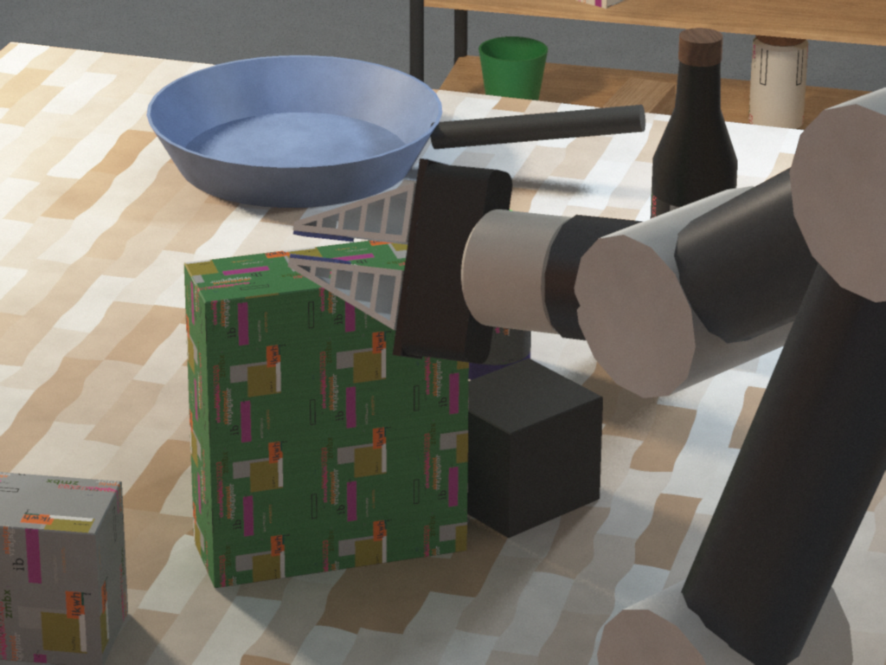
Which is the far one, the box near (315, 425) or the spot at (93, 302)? the spot at (93, 302)
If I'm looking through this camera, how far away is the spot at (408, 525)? 1.84 metres
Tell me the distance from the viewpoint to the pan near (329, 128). 2.47 metres
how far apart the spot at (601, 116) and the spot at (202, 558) 0.64 metres
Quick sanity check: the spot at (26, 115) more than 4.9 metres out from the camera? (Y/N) N
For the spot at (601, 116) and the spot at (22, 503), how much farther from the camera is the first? 0.60 metres
